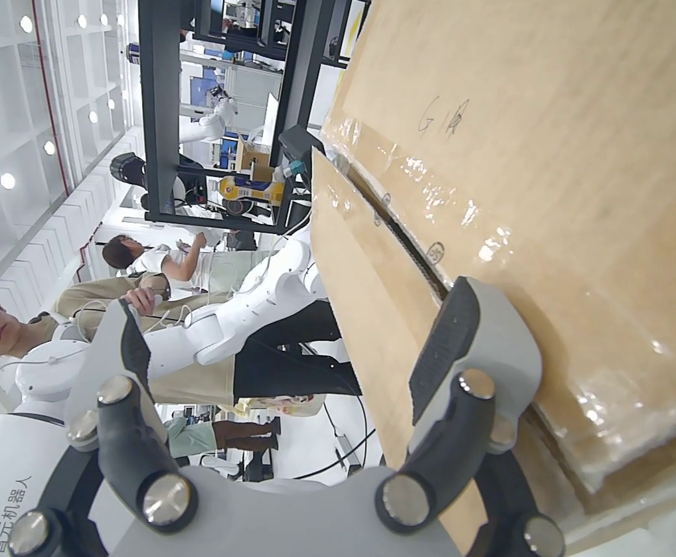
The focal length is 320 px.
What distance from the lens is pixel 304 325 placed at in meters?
1.071

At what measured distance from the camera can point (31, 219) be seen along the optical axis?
14.499 ft

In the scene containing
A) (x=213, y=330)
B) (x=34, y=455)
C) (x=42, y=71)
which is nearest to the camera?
(x=34, y=455)

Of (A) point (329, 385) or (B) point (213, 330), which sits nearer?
(B) point (213, 330)

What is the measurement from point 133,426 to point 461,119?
0.151 m

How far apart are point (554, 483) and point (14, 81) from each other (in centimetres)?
670.0

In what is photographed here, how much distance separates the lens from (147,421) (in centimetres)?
7.0

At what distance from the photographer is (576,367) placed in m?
0.083

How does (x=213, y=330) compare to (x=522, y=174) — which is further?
(x=213, y=330)

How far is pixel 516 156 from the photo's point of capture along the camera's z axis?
0.107 m

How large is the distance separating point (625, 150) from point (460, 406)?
72 mm

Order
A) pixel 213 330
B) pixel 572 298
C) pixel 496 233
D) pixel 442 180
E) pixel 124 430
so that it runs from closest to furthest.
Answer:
pixel 124 430 < pixel 572 298 < pixel 496 233 < pixel 442 180 < pixel 213 330

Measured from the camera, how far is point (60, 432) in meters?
0.367

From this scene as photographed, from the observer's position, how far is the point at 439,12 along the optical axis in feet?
0.513

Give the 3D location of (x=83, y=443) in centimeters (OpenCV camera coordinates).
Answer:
(-5.9, 3.9, 6.8)

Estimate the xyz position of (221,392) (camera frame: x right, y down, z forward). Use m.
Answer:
(-0.322, 0.321, 0.862)

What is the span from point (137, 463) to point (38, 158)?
264.87 inches

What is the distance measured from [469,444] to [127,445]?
0.070m

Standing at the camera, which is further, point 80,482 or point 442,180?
point 442,180

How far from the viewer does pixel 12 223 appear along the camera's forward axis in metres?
4.086

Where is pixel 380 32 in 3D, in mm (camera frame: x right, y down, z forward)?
(30, -171, 220)

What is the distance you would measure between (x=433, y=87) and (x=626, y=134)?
0.318 ft

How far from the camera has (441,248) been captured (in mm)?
135
